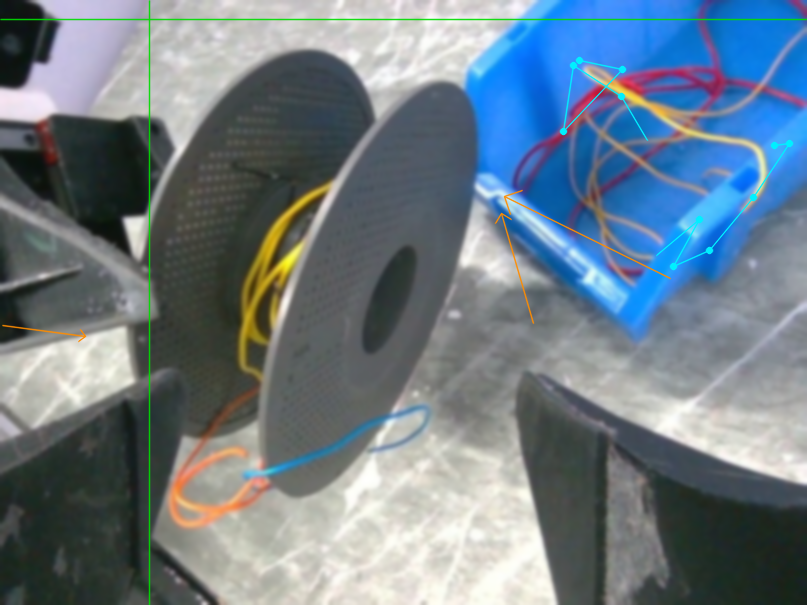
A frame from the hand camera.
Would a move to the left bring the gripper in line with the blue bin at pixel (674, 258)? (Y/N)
N

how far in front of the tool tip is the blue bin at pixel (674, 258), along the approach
10.0 centimetres

